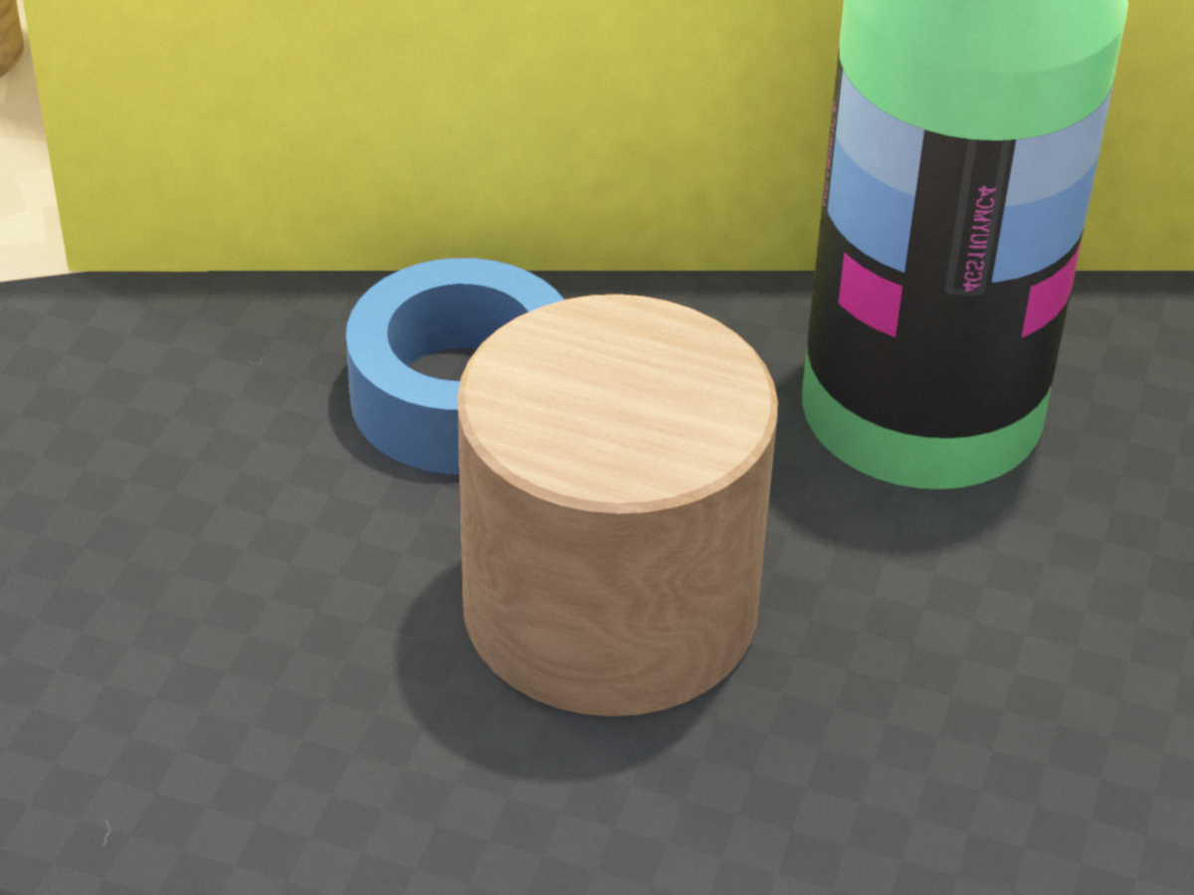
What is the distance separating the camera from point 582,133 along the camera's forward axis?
1.786 ft

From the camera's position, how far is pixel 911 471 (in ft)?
1.705

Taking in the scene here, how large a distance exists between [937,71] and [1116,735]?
13.3 centimetres

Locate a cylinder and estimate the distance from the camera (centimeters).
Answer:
[614,501], 43.5 centimeters

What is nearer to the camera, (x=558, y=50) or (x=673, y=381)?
(x=673, y=381)

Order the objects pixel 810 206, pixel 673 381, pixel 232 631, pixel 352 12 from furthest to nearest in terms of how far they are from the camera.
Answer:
pixel 810 206 > pixel 352 12 > pixel 232 631 > pixel 673 381

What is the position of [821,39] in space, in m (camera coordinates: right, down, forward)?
(0.049, -0.088, 0.528)

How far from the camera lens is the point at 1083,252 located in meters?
0.572

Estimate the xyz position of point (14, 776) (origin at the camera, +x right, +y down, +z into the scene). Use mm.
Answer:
(-110, 62, 462)

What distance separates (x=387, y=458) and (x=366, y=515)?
0.057ft

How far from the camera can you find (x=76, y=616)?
491 millimetres

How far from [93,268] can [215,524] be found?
90 millimetres

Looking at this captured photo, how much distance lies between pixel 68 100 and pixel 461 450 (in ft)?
0.466

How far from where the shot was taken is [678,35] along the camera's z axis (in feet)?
1.729

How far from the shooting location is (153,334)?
553 millimetres

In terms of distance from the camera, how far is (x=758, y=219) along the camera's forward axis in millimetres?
563

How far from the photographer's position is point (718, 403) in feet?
1.489
